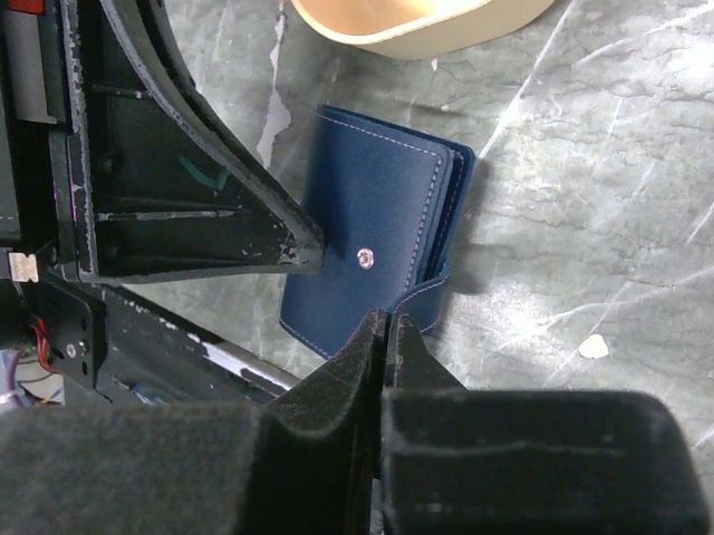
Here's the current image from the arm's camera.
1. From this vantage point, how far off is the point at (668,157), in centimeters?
15 cm
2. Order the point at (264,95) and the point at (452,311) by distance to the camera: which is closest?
The point at (452,311)
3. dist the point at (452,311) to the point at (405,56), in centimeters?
10 cm
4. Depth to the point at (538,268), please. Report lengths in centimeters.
18 cm
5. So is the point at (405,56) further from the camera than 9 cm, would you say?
Yep
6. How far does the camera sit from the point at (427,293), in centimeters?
18 cm
